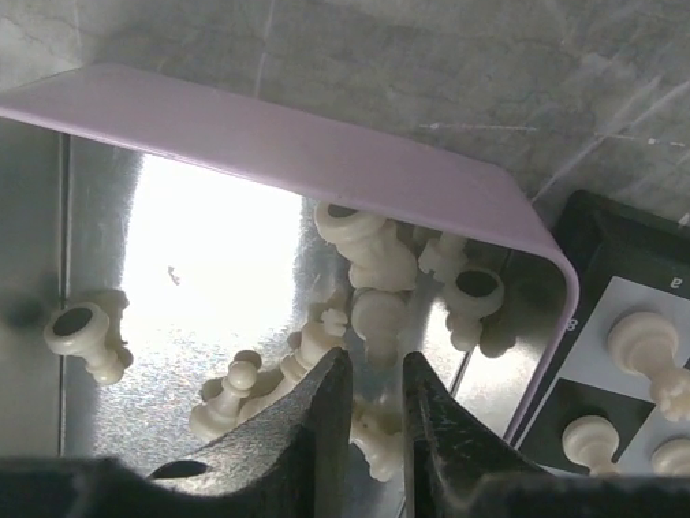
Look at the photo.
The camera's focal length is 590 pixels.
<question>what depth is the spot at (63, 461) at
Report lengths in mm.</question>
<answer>36</answer>
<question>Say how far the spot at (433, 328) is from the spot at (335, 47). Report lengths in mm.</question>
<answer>79</answer>
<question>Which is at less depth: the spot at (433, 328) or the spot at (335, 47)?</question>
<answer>spot at (335, 47)</answer>
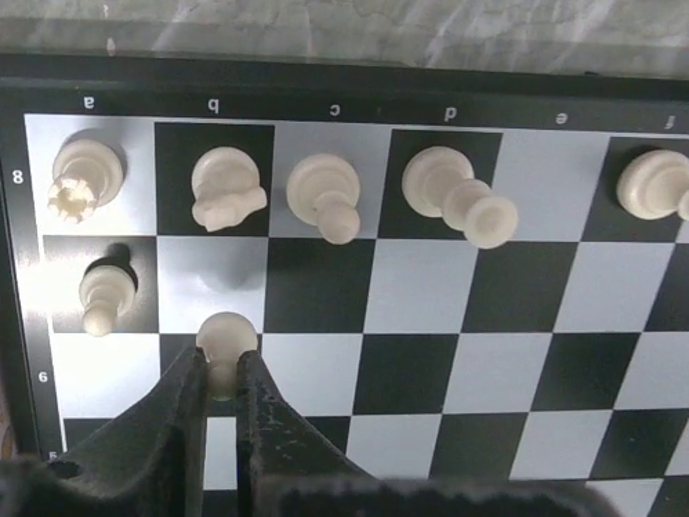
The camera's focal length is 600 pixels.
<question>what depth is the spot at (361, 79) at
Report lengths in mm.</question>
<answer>160</answer>
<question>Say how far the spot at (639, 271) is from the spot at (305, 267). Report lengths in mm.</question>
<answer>106</answer>
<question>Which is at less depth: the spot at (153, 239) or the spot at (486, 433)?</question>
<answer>spot at (153, 239)</answer>
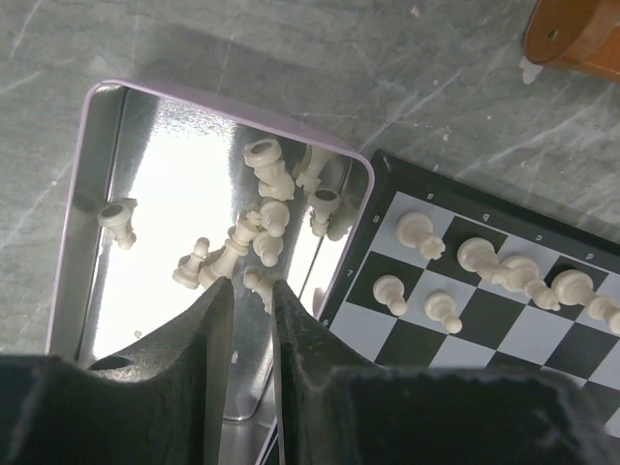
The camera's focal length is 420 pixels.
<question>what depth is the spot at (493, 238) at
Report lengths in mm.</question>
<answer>222</answer>
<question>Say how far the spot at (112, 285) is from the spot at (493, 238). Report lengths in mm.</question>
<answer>204</answer>
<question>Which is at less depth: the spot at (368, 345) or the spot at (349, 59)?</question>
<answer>spot at (349, 59)</answer>
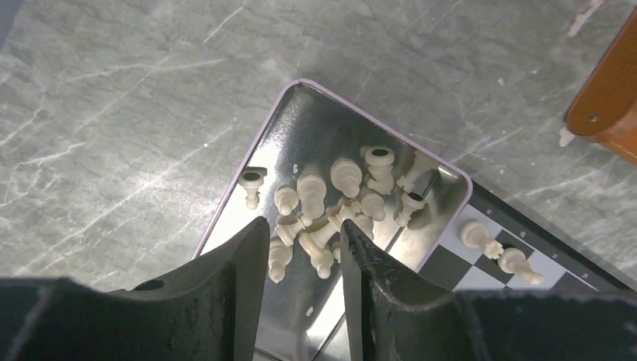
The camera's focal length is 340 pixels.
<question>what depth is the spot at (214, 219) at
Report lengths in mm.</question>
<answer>223</answer>
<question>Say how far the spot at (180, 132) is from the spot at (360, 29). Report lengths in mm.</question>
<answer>128</answer>
